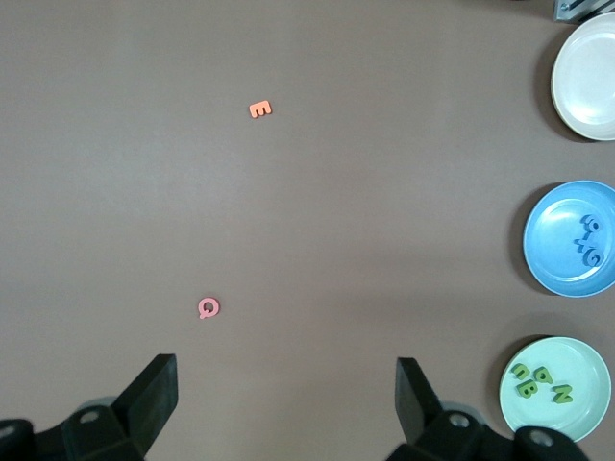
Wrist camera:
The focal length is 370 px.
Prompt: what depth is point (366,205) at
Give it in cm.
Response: 62.1 centimetres

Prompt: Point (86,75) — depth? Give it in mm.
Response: 581 millimetres

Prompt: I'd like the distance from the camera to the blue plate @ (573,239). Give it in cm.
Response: 63.6 centimetres

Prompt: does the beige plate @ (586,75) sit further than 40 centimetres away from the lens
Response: Yes

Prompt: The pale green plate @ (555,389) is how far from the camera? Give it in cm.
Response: 65.6 centimetres

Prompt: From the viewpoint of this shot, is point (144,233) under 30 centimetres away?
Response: No

